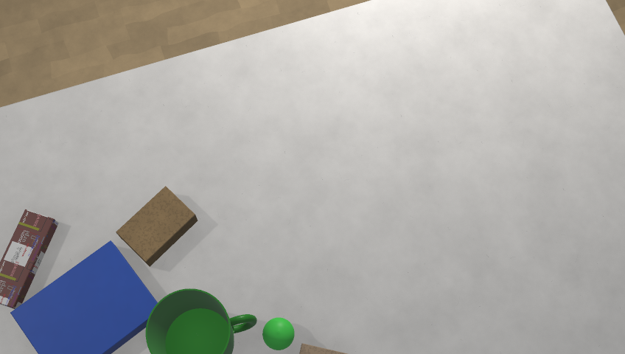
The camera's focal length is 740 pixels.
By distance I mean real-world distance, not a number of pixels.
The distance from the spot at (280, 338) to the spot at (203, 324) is 11.4 centimeters.
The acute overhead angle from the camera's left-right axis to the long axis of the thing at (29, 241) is 72 deg.
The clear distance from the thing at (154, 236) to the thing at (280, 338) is 17.3 centimeters.
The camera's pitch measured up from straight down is 19 deg.
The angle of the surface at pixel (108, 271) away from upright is 90 deg.
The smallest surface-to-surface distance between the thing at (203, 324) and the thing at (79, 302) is 1.4 centimeters.
